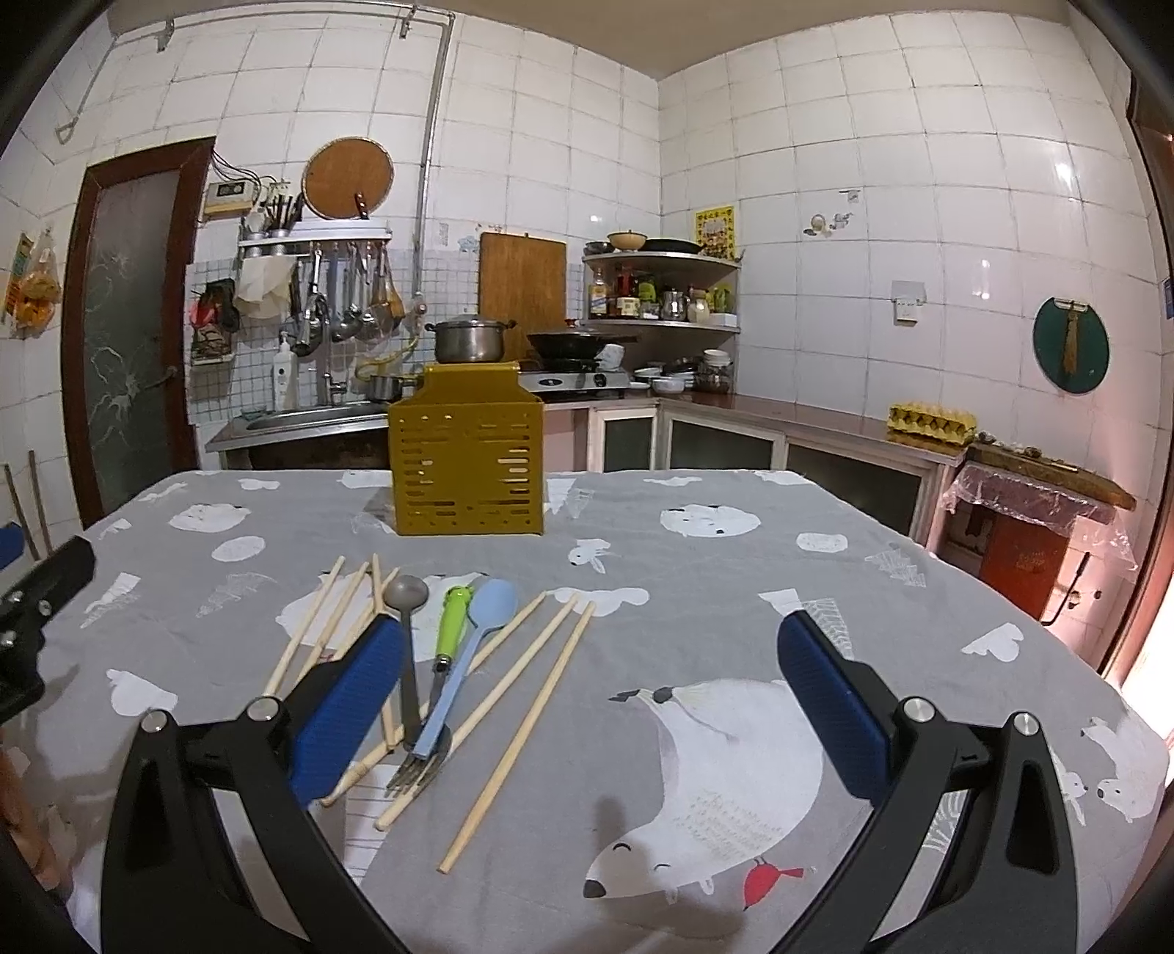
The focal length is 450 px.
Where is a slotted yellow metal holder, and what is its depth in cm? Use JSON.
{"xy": [467, 470], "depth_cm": 43.0}
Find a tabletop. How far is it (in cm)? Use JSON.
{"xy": [698, 587], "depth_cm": 35.6}
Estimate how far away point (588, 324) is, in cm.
211.4
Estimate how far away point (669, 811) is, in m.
0.16
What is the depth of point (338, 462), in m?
1.15
